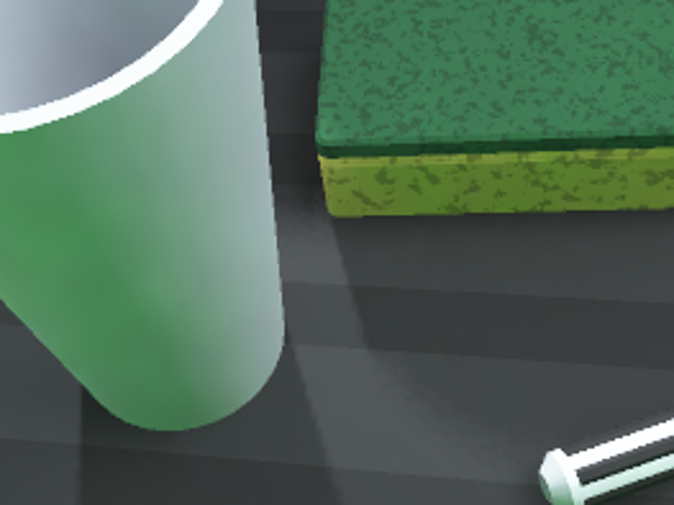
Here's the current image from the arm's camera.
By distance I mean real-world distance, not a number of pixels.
Work out how far the point at (x=29, y=485) is from the point at (x=654, y=83). A rough figure will do. Use a full sentence.
=> distance from the point at (x=29, y=485) to the point at (x=654, y=83) is roughly 16 cm
How much farther from the camera is the sponge at (x=524, y=85) than the cup at (x=42, y=16)? A rough figure will do. Use a full sentence.
=> The camera's distance to the sponge at (x=524, y=85) is greater than its distance to the cup at (x=42, y=16) by 4 cm.
Is it the case that the point at (x=90, y=298) is closer to the camera than the point at (x=29, y=485)?
=> Yep
For this photo, is the point at (x=180, y=39) or the point at (x=654, y=83) closer to the camera? Use a full sentence.
=> In the comparison between the point at (x=180, y=39) and the point at (x=654, y=83), the closer to the camera is the point at (x=180, y=39).
Can you estimate how far the sponge at (x=524, y=85) is from the cup at (x=42, y=16)? A rough figure will do. Use a full sentence.
=> The 3D distance between the cup at (x=42, y=16) and the sponge at (x=524, y=85) comes to 10 cm.
How far is it from the point at (x=90, y=298) over to the point at (x=659, y=239)? A rough figure will do. Use a full sentence.
=> The distance from the point at (x=90, y=298) to the point at (x=659, y=239) is 13 cm.
Can you estimate how far the point at (x=180, y=39) is from the point at (x=506, y=21)? A rough figure will do. Use a full sentence.
=> As the crow flies, the point at (x=506, y=21) to the point at (x=180, y=39) is 12 cm.
